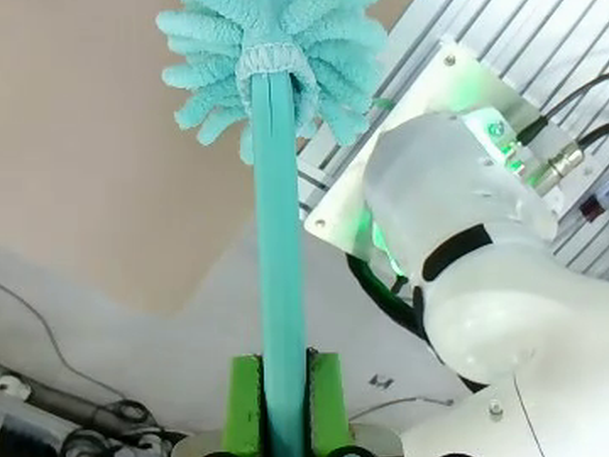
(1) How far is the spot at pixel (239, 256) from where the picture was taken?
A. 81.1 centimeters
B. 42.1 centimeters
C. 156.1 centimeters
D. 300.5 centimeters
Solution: C
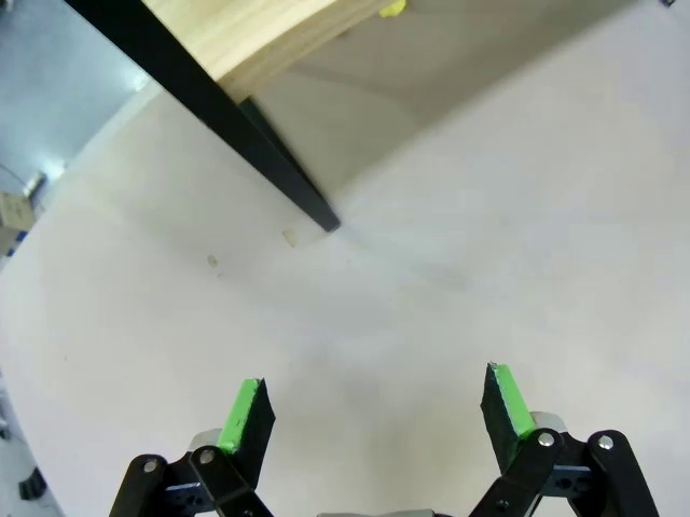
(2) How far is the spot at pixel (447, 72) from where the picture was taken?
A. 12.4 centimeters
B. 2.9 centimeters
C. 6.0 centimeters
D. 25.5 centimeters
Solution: D
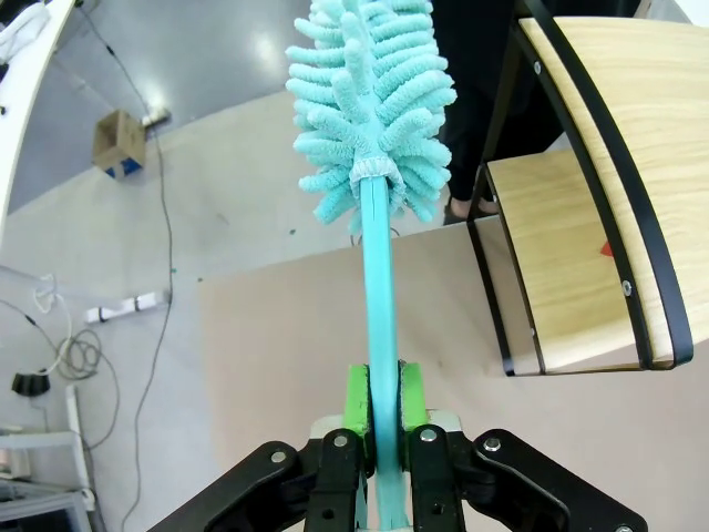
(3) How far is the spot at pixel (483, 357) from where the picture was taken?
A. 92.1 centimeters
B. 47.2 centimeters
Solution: B
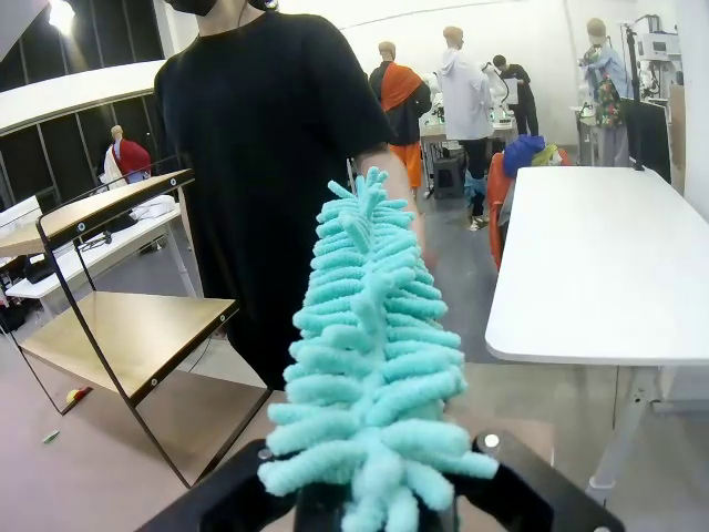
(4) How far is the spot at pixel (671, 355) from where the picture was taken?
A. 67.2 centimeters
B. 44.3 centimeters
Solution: B
